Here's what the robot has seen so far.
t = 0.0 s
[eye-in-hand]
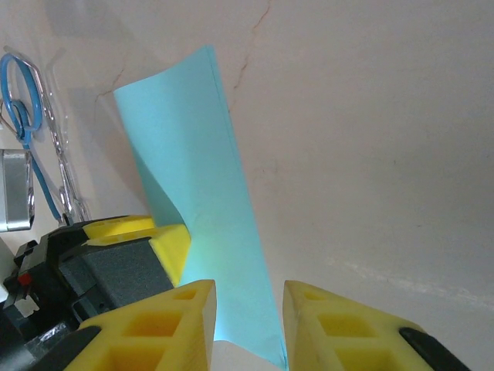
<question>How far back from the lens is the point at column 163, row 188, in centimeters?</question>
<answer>23.0 centimetres</answer>
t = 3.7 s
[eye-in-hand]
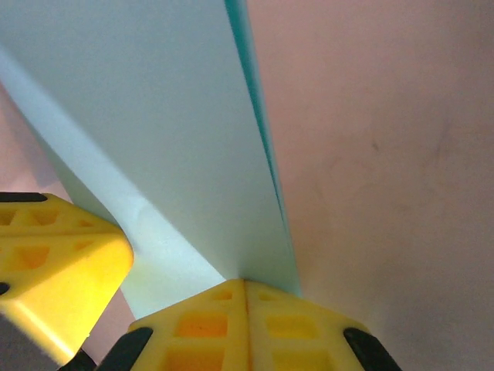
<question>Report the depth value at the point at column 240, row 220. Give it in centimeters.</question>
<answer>7.8 centimetres</answer>
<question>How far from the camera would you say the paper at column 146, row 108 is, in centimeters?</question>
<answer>7.8 centimetres</answer>
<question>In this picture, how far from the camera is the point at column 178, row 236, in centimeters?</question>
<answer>9.9 centimetres</answer>
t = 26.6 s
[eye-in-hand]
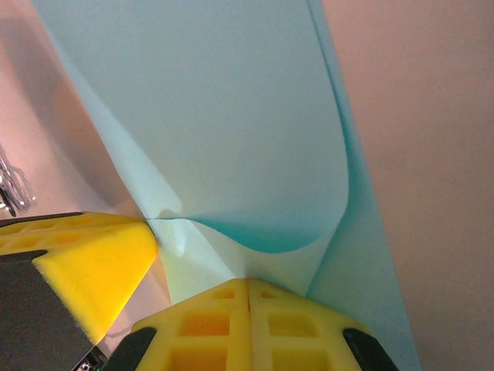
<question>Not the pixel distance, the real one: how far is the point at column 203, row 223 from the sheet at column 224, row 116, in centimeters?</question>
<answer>3.7 centimetres</answer>
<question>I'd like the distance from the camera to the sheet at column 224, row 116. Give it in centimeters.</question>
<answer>7.4 centimetres</answer>
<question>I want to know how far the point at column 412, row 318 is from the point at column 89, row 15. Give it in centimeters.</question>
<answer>11.5 centimetres</answer>
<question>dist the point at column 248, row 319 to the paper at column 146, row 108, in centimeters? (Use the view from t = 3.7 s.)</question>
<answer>5.7 centimetres</answer>
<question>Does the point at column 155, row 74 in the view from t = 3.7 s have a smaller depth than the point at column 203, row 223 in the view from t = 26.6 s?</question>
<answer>yes</answer>
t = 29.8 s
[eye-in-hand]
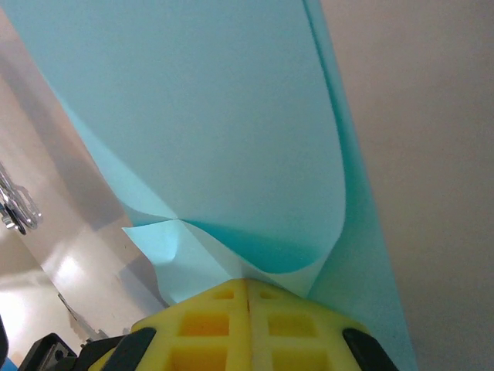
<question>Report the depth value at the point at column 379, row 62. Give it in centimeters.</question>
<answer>4.4 centimetres</answer>
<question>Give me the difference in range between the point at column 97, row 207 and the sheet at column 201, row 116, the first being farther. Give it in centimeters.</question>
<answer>8.8 centimetres</answer>
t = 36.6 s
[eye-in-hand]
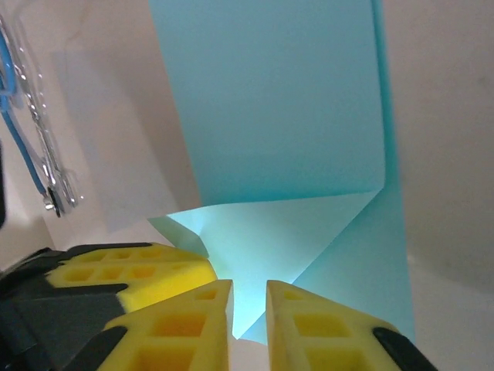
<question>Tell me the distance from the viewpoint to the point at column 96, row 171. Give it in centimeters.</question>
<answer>27.2 centimetres</answer>
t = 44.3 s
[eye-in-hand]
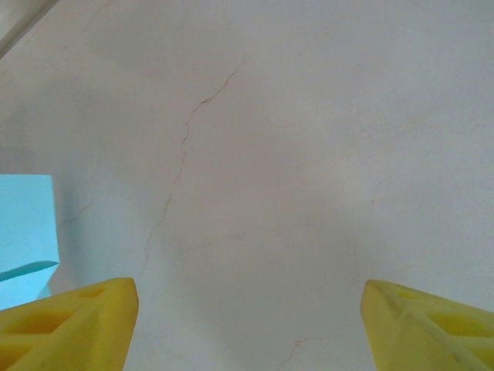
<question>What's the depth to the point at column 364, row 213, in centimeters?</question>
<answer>20.3 centimetres</answer>
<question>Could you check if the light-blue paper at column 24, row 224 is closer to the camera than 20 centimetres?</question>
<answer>no</answer>
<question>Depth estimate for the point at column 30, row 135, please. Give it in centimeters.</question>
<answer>42.6 centimetres</answer>
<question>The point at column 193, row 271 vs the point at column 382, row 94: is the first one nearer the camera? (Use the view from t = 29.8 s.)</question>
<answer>no</answer>
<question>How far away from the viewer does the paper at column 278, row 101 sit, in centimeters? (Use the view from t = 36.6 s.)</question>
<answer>10.9 centimetres</answer>
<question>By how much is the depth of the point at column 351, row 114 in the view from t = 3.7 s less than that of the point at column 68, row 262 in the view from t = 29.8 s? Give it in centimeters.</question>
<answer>28.0 centimetres</answer>
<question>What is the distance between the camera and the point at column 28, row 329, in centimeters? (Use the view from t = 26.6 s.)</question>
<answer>9.4 centimetres</answer>
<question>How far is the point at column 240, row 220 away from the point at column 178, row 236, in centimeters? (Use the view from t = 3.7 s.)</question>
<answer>3.1 centimetres</answer>
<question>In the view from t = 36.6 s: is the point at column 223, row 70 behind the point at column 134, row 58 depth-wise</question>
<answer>no</answer>
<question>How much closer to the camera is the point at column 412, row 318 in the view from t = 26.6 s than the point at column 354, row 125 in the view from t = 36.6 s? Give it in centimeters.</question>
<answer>3.2 centimetres</answer>
